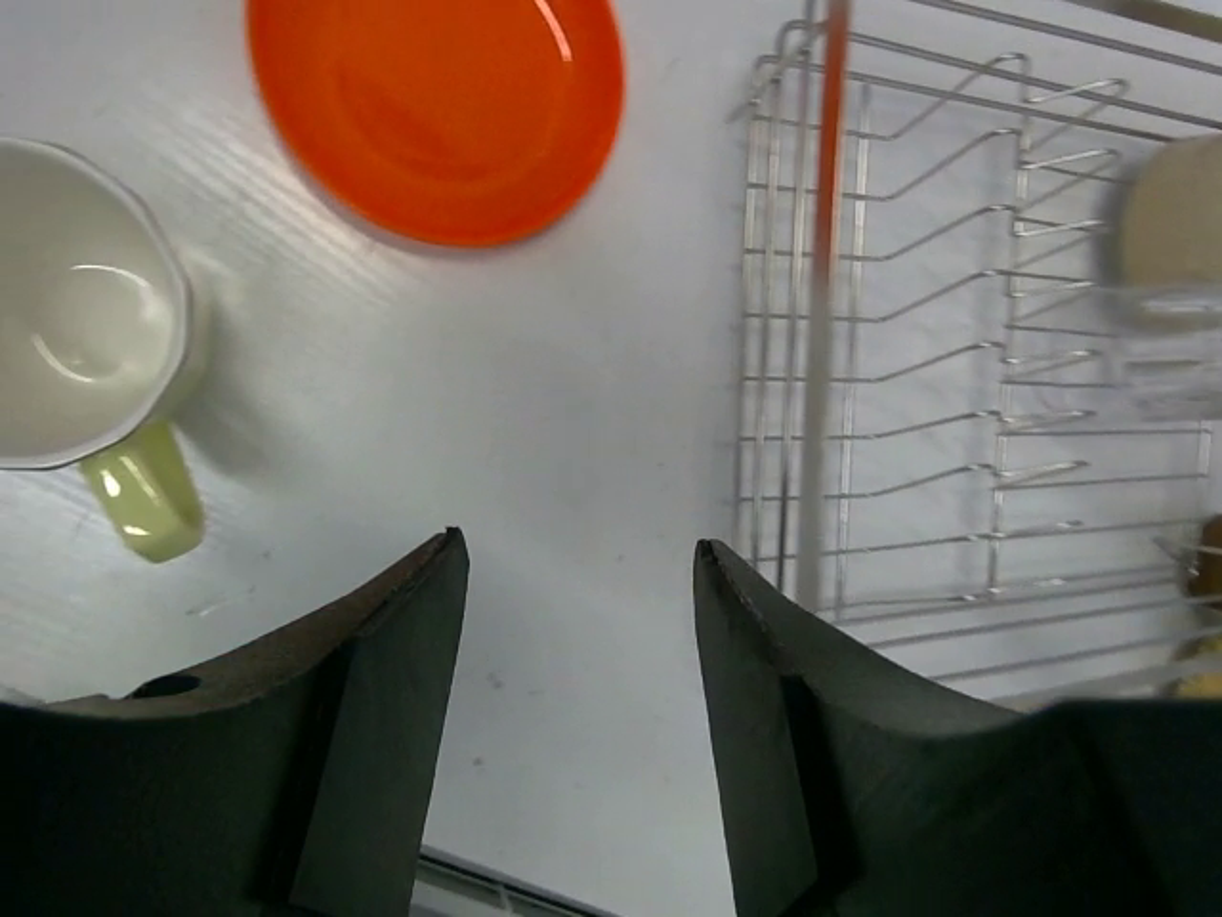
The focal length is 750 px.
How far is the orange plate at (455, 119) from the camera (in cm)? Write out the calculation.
Actual size ≈ 14.0 cm
Edges: (275, 123), (617, 123)
Apparent size = 617 − 275 = 342 px
Distance from the camera = focal length × actual size ÷ apparent size = 750 × 14.0 ÷ 342 = 30.7 cm
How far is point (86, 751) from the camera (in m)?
0.045
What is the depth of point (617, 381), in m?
0.360
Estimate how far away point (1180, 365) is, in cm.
37.3
